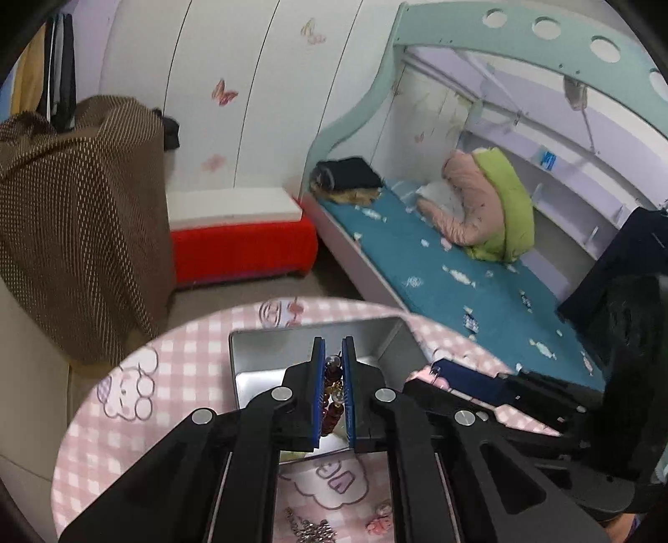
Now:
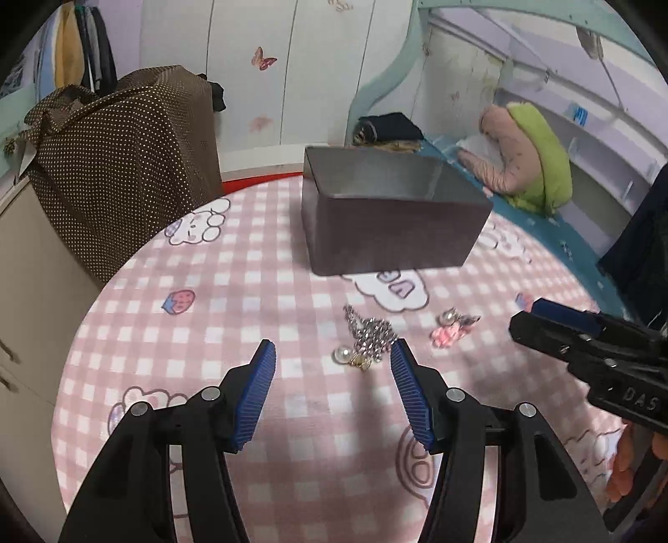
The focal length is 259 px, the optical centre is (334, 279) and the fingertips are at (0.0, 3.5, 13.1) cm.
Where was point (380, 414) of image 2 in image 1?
out of view
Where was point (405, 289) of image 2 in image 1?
[345, 482]
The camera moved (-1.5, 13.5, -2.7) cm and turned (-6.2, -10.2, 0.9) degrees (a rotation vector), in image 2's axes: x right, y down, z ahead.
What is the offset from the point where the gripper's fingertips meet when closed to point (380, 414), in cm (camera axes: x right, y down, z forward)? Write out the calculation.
Match in image 1: out of view, so can't triangulate
Depth ≈ 13.0 cm
Right of the camera ≈ 2.6 cm
Down from the camera ≈ 7.6 cm
Offset = (right, down, depth) - fingertips = (2.6, 7.6, 13.0) - (0.0, 3.5, 13.1) = (2.6, 4.1, -0.1) cm
Would closing now pinch that exact spot? no
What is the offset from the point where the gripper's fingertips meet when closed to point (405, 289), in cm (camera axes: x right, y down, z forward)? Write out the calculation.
Match in image 1: (345, 482)
Lens distortion: too large to triangulate
Depth ≈ 19.7 cm
Right of the camera = (x - centre x) · depth / focal length = (405 - 334) · 19.7 / 259 = 5.4 cm
Down from the camera = (y - centre y) · depth / focal length = (289 - 279) · 19.7 / 259 = 0.8 cm
Offset = (right, down, depth) - fingertips = (5.4, 0.8, 19.7) - (0.0, 3.5, 13.1) = (5.4, -2.7, 6.6) cm
Would closing now pinch that exact spot? no
